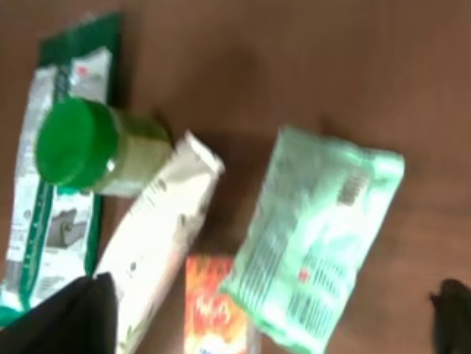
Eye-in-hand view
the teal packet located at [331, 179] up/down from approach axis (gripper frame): 7 cm down
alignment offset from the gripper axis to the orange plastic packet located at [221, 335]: 3 cm left; 17 cm down
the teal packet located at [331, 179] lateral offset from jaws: 4 cm right
